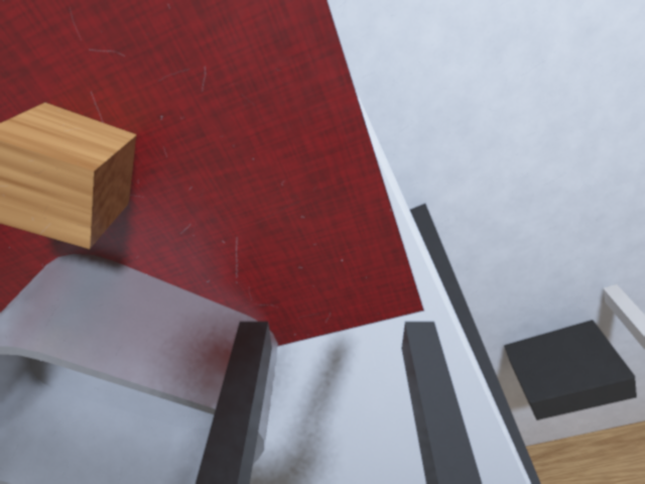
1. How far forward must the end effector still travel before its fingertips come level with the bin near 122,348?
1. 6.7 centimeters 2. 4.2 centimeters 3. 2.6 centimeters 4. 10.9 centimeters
3.
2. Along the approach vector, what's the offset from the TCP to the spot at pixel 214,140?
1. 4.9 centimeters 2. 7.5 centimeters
2.
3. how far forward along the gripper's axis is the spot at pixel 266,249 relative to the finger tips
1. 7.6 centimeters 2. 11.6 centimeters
1.
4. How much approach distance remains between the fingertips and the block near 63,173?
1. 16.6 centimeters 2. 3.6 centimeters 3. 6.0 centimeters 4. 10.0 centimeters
2.
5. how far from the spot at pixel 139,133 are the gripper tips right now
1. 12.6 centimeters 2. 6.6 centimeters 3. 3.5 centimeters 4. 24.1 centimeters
1.
